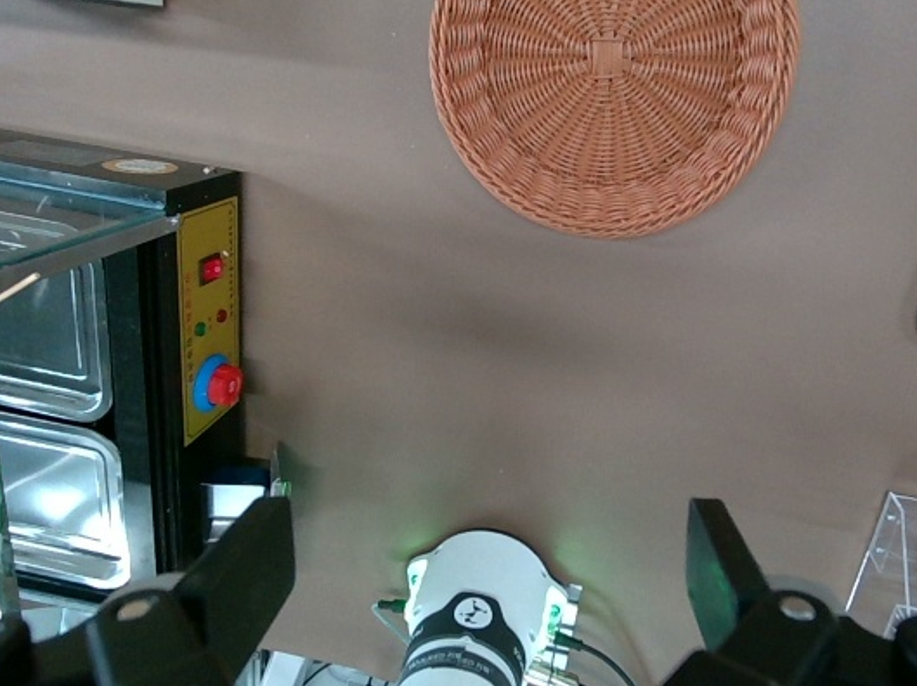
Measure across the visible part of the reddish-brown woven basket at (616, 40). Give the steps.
Real span ≈ 29.1 cm
Edges: (430, 52), (796, 52)
Span in the image = 796 - 430 = 366 px
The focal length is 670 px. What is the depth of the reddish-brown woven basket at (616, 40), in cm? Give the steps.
Distance from the camera = focal length * real span / span in the image = 670 * 29.1 / 366 = 53.3 cm
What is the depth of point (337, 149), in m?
0.645
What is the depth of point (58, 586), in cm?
73.0
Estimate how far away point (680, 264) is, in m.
0.639
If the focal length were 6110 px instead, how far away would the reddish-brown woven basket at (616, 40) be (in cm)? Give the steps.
Distance from the camera = focal length * real span / span in the image = 6110 * 29.1 / 366 = 485.8 cm
